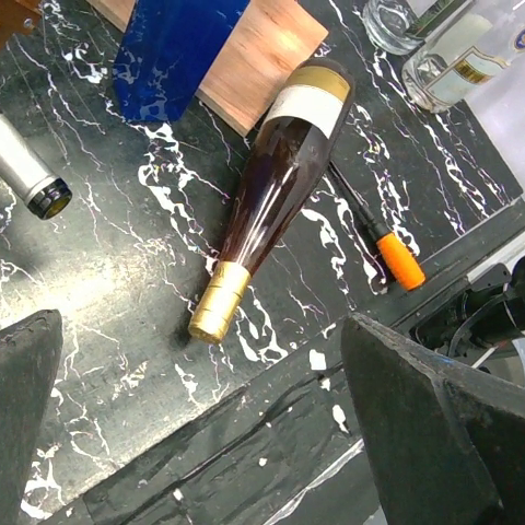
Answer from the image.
Turning the image 90 degrees counterclockwise, in which half would the blue bottle located at (178, 30) land, top or bottom? bottom
Which way, left or right in the camera view, would the blue bottle located at (178, 30) need to slide to close the horizontal gap with the orange-handled screwdriver located at (404, 267)? right
In a right-to-left scan of the image, is the orange-handled screwdriver located at (404, 267) met before or after the midpoint? before
With y measured upward from the image's bottom edge, which of the blue bottle located at (178, 30) or the orange-handled screwdriver located at (404, 267) comes first when sorting by y descending? the blue bottle
